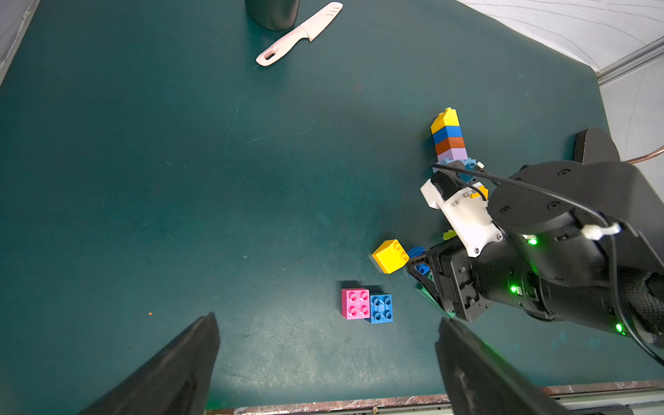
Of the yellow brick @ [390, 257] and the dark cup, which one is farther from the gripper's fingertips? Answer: the dark cup
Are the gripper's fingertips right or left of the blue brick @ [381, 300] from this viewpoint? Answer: left
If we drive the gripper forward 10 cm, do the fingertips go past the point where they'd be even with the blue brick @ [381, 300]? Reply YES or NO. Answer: NO
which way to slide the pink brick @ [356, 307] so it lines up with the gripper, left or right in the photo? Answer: left
